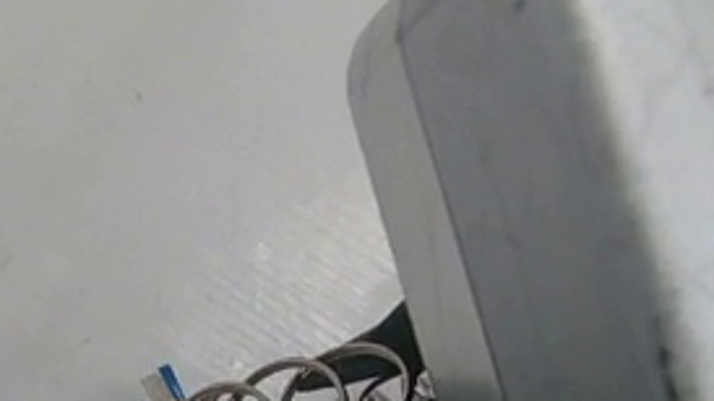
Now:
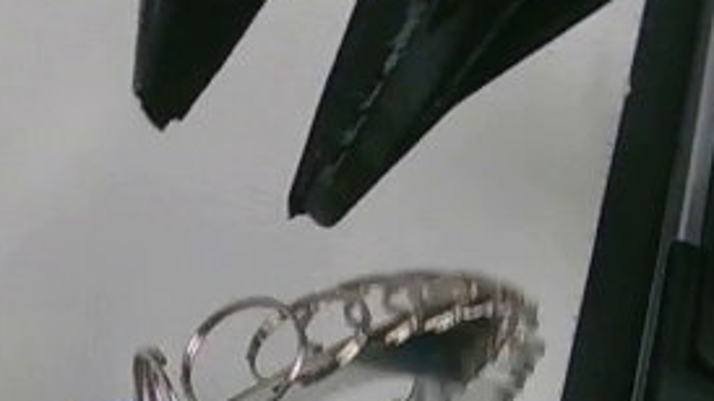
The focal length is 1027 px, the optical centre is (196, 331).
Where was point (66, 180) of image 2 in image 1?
[275, 45]
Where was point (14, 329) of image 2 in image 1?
[199, 204]
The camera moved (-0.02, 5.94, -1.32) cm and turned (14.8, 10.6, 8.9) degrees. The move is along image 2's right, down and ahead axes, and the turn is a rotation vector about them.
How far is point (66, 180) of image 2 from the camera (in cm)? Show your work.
In image 1: (275, 45)
Lens distortion: small
Corrected for the turn = (275, 45) rotated by (-14.8, -10.6, -8.9) degrees = (61, 322)
Shift in y = 322 − 180 = 142 px
Pixels from centre = 322 − 331 = -9 px
Depth = (focal length × move down − pixels from centre × move ahead) / shift = (1027 × 5.94 − (-9) × (-1.32)) / 142 = (6100.38 − 11.88) / 142 = 6088.5 / 142 = 42.9 cm
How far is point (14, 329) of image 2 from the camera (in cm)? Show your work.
In image 1: (199, 204)
Lens distortion: small
Corrected for the turn = (199, 204) rotated by (-14.8, -10.6, -8.9) degrees = (7, 487)
Shift in y = 487 − 329 = 158 px
Pixels from centre = 487 − 331 = 156 px
Depth = (focal length × move down − pixels from centre × move ahead) / shift = (1027 × 5.94 − 156 × (-1.32)) / 158 = (6100.38 − (-205.92)) / 158 = 6306.3 / 158 = 39.9 cm
